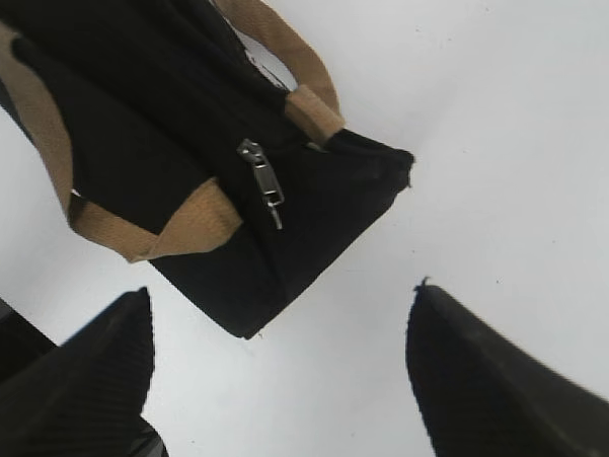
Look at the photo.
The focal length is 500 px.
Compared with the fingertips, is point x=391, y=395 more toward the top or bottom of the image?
bottom
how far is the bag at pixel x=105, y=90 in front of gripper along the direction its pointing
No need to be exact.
around 0.15 m
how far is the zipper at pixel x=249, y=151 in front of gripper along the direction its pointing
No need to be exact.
around 0.12 m
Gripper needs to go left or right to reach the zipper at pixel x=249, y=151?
left
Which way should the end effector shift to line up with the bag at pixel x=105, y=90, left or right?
left
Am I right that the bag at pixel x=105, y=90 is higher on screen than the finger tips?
yes
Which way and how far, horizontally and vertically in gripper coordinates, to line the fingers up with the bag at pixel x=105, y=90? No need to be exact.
0.08 m to the left, 0.03 m up
